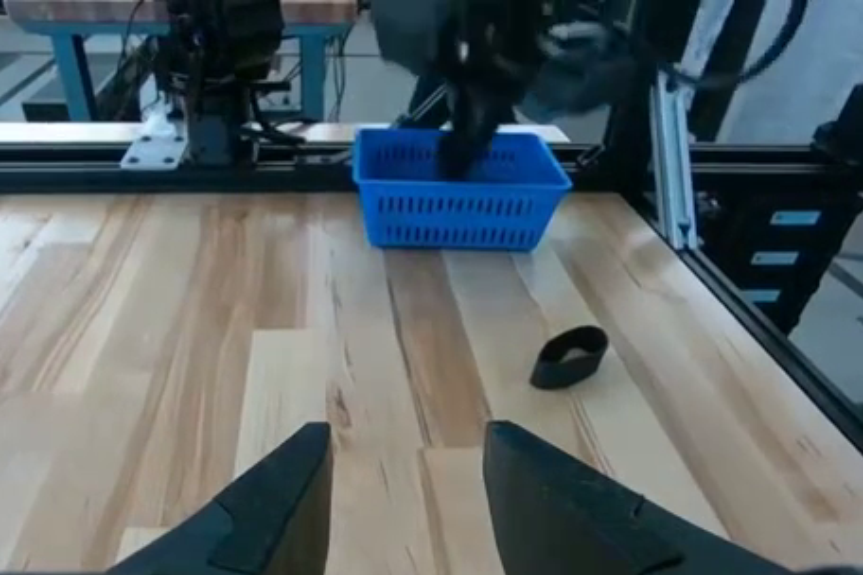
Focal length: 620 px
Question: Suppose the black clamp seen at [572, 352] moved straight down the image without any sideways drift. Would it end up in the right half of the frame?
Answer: yes

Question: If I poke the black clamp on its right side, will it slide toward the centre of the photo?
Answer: yes

